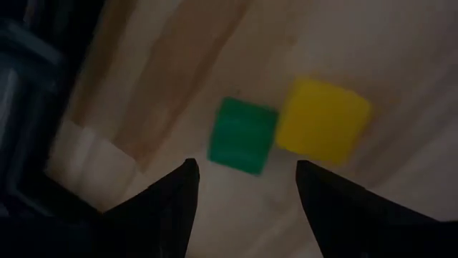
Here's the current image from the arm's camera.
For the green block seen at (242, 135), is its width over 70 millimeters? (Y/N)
N
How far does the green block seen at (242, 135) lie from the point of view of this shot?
111 millimeters
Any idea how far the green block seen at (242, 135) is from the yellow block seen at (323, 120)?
38 millimeters
